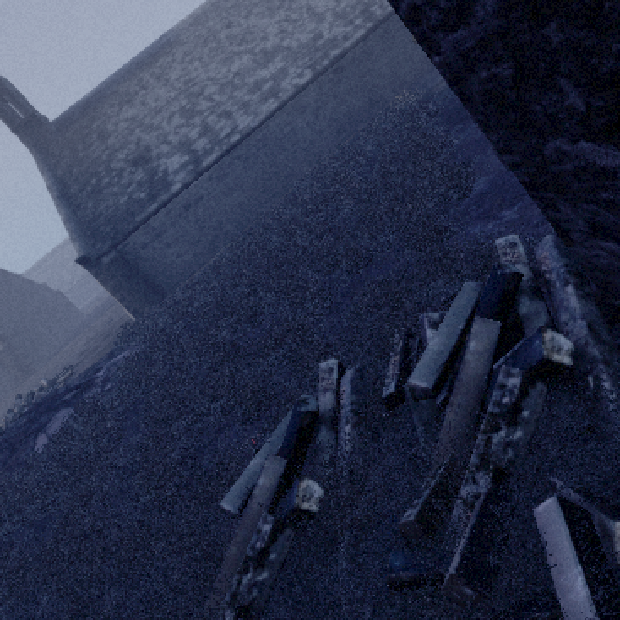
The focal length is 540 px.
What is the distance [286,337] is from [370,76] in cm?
1756

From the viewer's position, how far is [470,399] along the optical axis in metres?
3.48

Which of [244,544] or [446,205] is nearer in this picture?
[244,544]

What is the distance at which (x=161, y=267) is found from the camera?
21.9 m

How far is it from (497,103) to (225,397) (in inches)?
210

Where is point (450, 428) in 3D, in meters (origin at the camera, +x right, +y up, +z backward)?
(0.87, -0.70, -3.44)

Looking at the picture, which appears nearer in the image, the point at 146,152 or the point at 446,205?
the point at 446,205

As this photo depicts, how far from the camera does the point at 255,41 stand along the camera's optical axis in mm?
22762

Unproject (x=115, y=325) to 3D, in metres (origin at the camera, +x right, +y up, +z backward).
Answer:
(-9.13, -0.49, -26.74)

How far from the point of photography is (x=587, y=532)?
2505mm

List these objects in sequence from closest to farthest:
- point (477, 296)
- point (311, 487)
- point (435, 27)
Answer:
point (435, 27)
point (311, 487)
point (477, 296)

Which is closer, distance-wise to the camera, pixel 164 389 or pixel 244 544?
pixel 244 544

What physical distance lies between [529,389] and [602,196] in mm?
1140

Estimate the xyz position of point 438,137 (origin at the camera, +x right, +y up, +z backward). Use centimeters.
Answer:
(249, 335, -992)

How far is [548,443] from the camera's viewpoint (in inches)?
118

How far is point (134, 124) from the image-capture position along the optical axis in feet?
76.8

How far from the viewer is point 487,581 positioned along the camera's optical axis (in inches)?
101

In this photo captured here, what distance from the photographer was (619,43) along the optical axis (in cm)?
186

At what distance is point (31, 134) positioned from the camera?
24.8 m

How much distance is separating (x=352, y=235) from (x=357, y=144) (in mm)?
7679

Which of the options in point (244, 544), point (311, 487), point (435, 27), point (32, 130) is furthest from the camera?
point (32, 130)

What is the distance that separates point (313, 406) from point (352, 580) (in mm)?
1413

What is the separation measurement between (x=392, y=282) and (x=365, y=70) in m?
18.2
